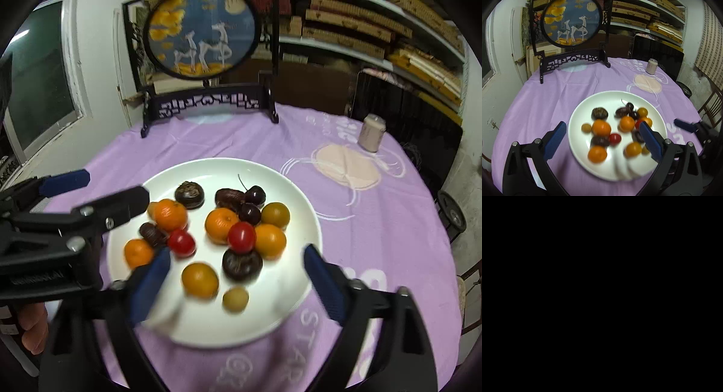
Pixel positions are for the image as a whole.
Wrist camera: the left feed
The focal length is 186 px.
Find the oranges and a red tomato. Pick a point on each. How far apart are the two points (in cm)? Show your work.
Oranges: at (221, 225), depth ~ 19.6 cm
Red tomato: at (241, 236), depth ~ 17.4 cm
Offset in the image plane ~ 2.2 cm
Depth offset = 19.6 - 17.4 = 2.2 cm
Distance = sqrt(offset in the image plane**2 + depth offset**2) = sqrt(2.2**2 + 2.2**2) = 3.1 cm
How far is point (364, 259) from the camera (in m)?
0.195
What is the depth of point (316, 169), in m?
0.327
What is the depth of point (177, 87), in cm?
111.8
